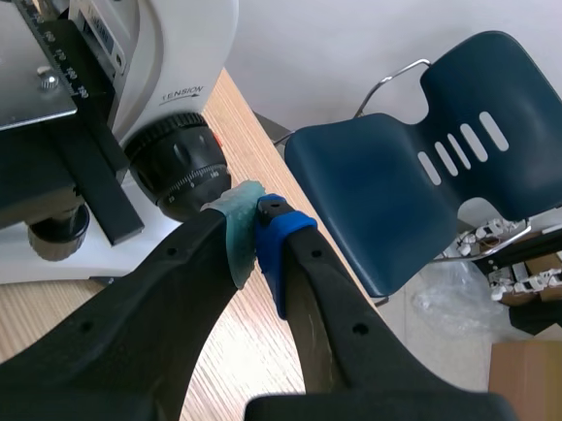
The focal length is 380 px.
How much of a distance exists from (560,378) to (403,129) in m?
1.078

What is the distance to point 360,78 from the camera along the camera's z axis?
1.133 metres

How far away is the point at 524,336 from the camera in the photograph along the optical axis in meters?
1.739

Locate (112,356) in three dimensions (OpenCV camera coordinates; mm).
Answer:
(-27, 24, 62)

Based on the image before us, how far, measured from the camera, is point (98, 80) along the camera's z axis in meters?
0.187

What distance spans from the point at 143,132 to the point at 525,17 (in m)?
1.071

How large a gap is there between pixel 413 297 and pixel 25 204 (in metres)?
1.538

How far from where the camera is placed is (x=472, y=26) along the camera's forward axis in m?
0.947

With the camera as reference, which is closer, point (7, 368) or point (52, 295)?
point (7, 368)

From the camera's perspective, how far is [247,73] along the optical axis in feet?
3.834

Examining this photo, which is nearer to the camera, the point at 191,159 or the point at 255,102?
the point at 191,159

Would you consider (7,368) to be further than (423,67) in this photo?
No

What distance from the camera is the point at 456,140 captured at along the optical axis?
1.006 m

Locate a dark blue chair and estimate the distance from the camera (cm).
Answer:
[441, 163], 108.8 cm

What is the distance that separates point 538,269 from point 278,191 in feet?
5.037

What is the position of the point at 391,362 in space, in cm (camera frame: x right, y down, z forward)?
(1.8, 2.4, 6.0)

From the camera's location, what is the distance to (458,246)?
1.605 m

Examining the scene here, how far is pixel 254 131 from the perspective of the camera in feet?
1.465
